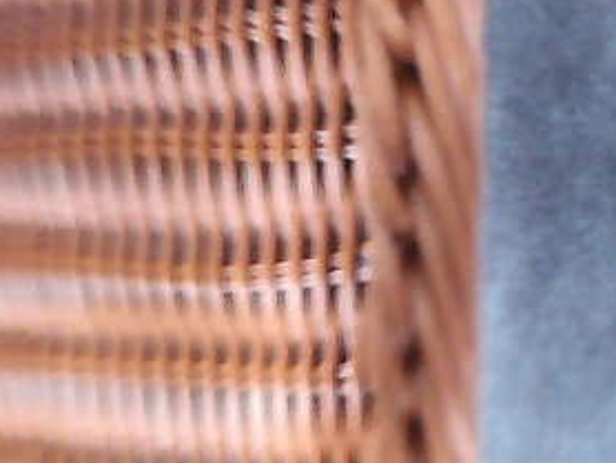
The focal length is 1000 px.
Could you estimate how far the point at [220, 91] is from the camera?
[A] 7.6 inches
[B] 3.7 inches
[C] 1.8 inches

A

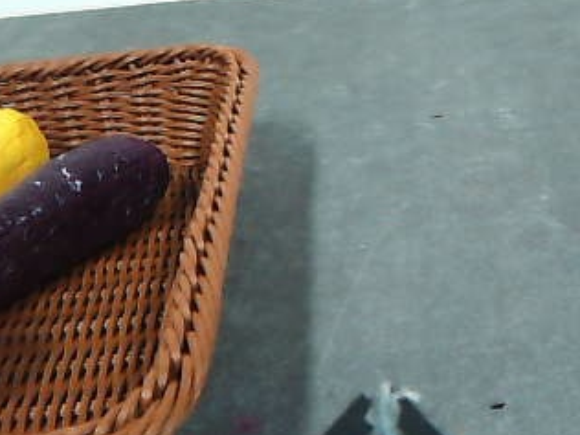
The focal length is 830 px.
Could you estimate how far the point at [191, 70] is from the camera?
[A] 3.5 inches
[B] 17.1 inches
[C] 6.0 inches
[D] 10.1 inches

B

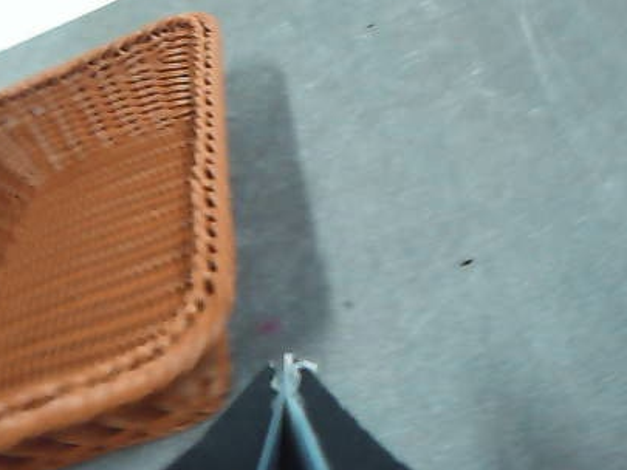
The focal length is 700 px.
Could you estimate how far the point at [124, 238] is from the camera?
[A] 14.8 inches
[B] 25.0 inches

A

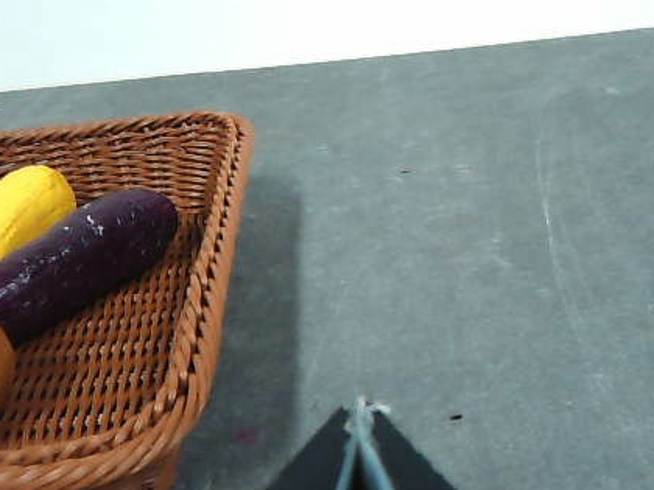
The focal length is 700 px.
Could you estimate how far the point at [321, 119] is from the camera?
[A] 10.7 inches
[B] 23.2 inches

B

